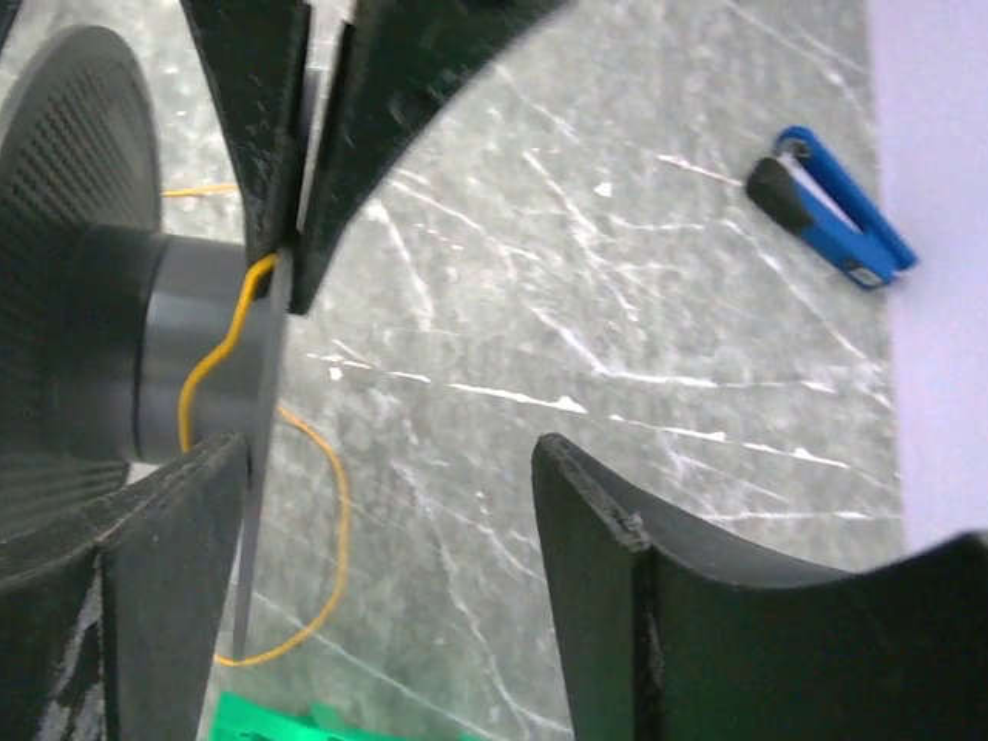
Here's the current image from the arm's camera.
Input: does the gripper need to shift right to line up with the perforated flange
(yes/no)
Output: no
